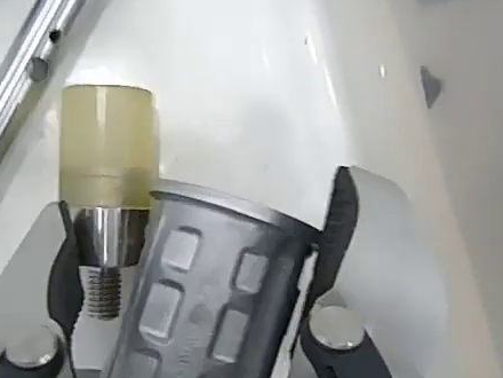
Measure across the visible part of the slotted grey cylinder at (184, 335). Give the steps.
Real span ≈ 3.1 cm
Endpoints: (124, 317), (274, 362)
Apparent span = √((274 − 124)² + (362 − 317)²) = 157 px
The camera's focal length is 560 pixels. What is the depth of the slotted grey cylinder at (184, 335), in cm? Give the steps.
Distance = focal length × real span ÷ apparent span = 560 × 3.1 ÷ 157 = 11.1 cm
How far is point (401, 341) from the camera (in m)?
0.094
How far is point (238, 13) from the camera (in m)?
0.160
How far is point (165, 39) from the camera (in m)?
0.160
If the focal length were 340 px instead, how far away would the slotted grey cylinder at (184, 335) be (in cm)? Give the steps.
Distance = focal length × real span ÷ apparent span = 340 × 3.1 ÷ 157 = 6.7 cm
